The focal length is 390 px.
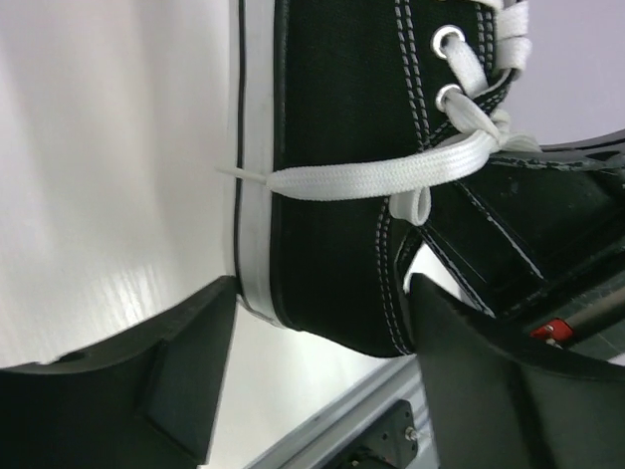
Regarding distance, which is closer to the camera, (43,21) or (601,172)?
(601,172)

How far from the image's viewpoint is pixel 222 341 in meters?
0.127

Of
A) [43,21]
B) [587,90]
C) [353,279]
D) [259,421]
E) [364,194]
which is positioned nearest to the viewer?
[364,194]

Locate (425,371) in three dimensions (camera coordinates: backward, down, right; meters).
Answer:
(-0.120, 0.043, 0.035)

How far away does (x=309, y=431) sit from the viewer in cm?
33.6

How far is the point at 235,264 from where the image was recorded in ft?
0.491

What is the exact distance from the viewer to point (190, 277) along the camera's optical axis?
26.5cm

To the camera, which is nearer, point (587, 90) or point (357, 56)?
point (357, 56)

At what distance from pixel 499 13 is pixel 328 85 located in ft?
0.196

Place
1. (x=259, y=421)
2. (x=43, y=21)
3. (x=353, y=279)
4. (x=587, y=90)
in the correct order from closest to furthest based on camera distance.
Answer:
(x=353, y=279) < (x=43, y=21) < (x=259, y=421) < (x=587, y=90)

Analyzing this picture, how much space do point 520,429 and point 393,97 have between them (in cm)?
9.7

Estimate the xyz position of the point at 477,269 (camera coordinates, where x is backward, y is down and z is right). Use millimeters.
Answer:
(-151, 14, 65)

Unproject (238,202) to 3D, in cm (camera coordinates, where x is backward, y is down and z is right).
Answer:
(-14.2, -1.2, -2.7)

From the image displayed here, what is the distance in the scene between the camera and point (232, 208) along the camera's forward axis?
145mm

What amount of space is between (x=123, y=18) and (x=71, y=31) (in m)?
0.033

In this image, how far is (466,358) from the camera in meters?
0.085

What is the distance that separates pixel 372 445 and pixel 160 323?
1.162 ft

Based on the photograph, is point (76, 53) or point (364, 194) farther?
point (76, 53)

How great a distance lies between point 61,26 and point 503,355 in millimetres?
266

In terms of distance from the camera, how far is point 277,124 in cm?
12.5

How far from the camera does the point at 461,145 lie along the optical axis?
0.120 metres

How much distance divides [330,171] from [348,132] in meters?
0.016

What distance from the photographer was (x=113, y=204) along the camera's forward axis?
0.234 meters
